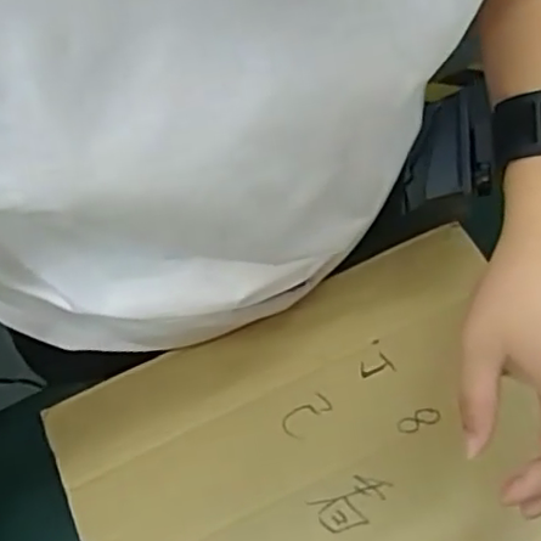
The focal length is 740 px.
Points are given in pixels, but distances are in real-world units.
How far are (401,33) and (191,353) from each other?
345mm

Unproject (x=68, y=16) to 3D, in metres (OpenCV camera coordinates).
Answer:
(-0.062, -0.078, 0.225)

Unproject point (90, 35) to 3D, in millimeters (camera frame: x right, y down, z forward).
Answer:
(-57, -74, 232)

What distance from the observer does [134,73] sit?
24.8cm

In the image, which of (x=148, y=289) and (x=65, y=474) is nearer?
(x=148, y=289)

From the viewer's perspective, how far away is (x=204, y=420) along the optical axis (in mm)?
542

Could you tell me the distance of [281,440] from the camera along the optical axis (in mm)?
527

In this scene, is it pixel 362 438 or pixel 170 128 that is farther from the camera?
pixel 362 438

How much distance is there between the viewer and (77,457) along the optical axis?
1.748 ft

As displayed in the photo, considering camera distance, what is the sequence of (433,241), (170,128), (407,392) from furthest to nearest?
(433,241)
(407,392)
(170,128)

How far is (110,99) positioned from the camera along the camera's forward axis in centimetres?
25.0

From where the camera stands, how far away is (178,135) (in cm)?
27.1

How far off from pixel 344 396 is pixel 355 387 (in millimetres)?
11

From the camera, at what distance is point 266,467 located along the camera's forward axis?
1.708ft

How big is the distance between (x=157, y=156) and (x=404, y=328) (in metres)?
0.32

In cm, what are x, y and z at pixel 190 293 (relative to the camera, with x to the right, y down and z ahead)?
(-4.4, 1.3, 41.1)

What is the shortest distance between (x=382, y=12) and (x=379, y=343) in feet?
1.05

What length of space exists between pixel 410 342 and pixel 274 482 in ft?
0.46

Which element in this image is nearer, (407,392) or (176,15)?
(176,15)

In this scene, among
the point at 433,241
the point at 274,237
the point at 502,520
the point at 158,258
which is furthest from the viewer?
the point at 433,241

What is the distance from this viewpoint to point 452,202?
1.356ft

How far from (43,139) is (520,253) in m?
0.24

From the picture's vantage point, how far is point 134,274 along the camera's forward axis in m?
0.41
